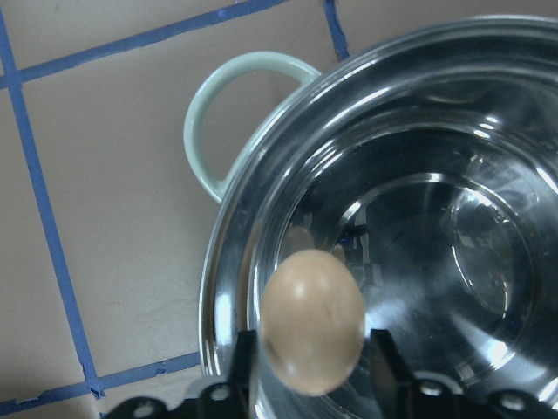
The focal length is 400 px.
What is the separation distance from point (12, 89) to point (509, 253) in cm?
37.3

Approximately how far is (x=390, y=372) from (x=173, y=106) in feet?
0.809

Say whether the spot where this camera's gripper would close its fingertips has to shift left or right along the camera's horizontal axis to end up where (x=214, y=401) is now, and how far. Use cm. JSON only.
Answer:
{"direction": "left", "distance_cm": 3.0}

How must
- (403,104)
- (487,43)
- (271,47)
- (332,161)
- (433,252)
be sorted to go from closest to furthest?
(487,43) → (403,104) → (332,161) → (433,252) → (271,47)

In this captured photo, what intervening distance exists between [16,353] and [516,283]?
0.360m

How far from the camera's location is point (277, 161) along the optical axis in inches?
7.00

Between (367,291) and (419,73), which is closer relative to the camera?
(419,73)

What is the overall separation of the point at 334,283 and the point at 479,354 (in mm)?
154

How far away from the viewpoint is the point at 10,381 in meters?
0.307

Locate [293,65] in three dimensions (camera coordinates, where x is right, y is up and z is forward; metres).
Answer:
(0.005, 0.070, 0.198)

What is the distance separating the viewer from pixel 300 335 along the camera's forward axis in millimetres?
146

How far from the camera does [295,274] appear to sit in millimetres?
157

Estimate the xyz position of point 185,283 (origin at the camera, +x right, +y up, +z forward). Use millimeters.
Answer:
(-73, -56, 301)

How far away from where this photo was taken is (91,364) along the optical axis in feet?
0.998

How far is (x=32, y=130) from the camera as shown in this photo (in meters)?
0.308

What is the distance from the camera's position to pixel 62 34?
30.7 cm

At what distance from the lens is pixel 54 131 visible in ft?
1.007

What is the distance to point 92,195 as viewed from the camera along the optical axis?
1.001 ft

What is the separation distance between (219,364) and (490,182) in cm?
18.5

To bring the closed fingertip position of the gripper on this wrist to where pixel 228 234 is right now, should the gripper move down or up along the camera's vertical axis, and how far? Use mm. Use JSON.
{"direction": "up", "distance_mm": 48}

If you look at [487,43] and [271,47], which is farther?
[271,47]

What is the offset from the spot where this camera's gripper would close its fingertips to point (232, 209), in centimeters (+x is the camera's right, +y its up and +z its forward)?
(-3.3, 5.8, 1.1)

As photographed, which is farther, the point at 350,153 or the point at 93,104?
the point at 93,104

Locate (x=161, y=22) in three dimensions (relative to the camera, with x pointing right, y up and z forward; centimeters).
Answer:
(-9.1, 14.0, 30.3)

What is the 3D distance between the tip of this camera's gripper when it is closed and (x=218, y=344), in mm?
40

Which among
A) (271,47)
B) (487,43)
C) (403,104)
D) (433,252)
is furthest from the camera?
(271,47)

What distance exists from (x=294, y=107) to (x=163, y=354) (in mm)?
222
